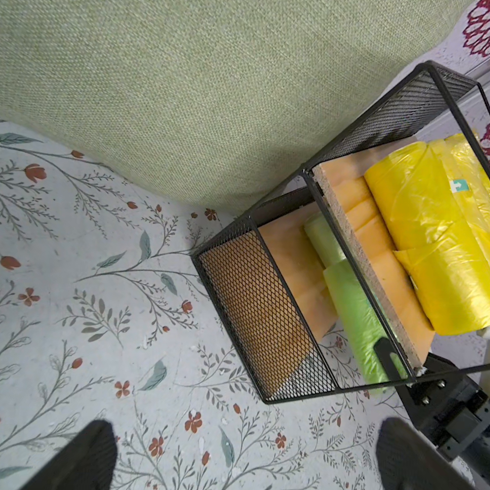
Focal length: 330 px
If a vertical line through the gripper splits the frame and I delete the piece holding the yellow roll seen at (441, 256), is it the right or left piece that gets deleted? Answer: right
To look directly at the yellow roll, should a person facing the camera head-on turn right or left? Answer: left
